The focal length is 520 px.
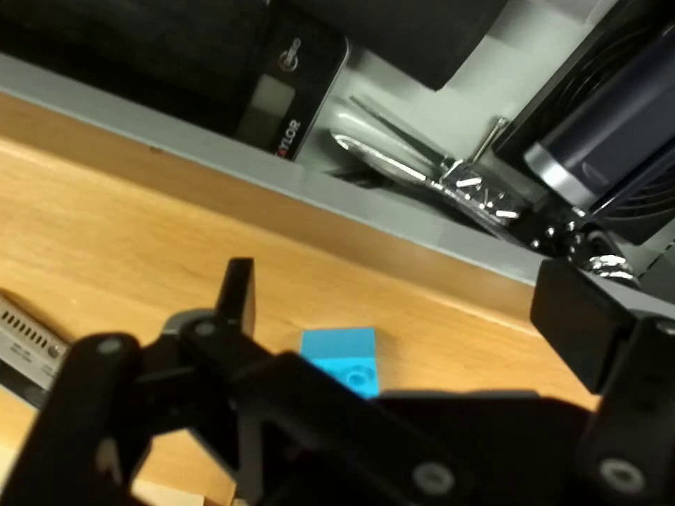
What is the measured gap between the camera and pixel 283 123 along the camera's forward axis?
1.135 ft

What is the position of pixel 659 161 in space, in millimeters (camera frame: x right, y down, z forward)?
(206, -59, 348)

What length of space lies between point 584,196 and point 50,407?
0.358 meters

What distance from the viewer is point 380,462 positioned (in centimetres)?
7.0

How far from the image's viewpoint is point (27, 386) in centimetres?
22.6

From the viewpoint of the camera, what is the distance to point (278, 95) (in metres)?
0.335

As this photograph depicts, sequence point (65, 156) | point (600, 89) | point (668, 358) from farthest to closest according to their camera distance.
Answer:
point (600, 89) → point (65, 156) → point (668, 358)

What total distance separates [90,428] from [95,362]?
0.75 inches

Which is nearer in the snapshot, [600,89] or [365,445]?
[365,445]

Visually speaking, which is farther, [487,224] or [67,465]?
[487,224]

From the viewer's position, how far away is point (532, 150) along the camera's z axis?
1.207ft

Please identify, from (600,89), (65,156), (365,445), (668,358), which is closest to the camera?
(365,445)

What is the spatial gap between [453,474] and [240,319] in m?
0.068

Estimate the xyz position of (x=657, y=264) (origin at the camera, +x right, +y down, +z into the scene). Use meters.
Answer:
(0.278, 0.010, 0.471)

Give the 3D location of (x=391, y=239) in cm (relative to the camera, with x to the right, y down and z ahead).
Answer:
(2.5, -0.6, 24.2)

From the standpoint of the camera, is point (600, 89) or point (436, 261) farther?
point (600, 89)

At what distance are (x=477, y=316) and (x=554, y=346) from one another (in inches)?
2.85

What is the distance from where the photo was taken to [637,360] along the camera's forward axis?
0.101 metres

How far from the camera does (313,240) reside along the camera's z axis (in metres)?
0.216

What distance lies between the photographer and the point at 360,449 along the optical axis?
0.238 feet

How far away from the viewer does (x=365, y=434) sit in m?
0.075

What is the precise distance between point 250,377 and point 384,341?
0.152 m

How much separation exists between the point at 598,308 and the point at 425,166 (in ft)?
0.894
